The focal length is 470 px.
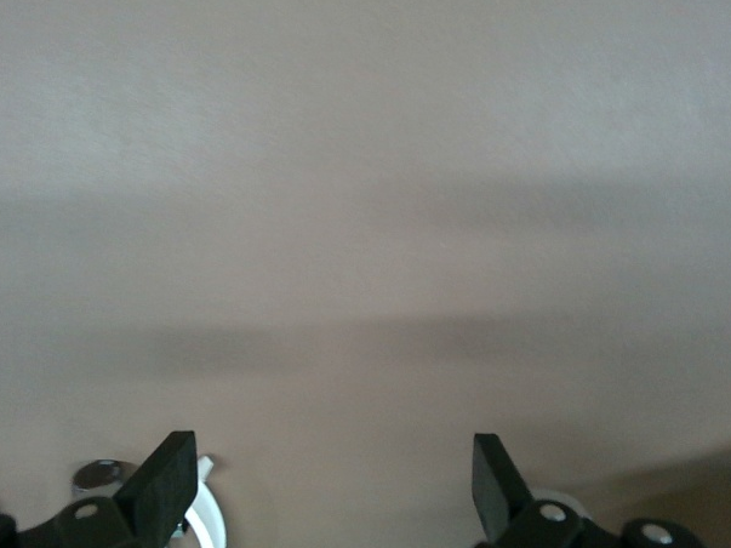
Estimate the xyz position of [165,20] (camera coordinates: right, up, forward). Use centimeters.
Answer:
(-11.0, 14.0, 25.8)

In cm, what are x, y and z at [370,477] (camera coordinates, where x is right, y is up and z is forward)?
(0.4, -14.4, 32.9)

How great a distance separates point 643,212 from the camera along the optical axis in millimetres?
288

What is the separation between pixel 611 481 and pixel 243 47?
1.236 feet

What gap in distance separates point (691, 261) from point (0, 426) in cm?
47.0

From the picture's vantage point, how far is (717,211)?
0.289m

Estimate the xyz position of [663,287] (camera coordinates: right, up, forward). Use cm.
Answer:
(19.2, -0.9, 30.0)

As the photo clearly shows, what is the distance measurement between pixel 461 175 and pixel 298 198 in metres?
0.098

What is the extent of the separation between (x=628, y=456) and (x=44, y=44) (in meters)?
0.452

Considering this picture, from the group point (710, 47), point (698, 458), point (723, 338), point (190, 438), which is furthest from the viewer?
point (698, 458)

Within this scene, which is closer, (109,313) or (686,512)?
(109,313)

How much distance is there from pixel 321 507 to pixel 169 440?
230 millimetres

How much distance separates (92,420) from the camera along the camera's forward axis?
0.315 meters

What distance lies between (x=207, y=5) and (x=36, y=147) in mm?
129

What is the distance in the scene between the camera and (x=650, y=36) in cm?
26.5

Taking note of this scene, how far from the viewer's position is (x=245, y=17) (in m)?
0.258

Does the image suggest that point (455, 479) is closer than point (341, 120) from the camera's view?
No

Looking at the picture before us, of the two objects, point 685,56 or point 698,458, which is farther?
point 698,458

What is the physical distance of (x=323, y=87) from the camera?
0.268m

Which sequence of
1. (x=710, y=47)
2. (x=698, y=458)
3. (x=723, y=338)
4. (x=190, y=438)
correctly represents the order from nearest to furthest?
1. (x=190, y=438)
2. (x=710, y=47)
3. (x=723, y=338)
4. (x=698, y=458)

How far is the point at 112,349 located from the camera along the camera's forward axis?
0.303 meters

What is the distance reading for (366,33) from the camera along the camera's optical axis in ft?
0.858

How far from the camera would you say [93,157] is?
274 millimetres
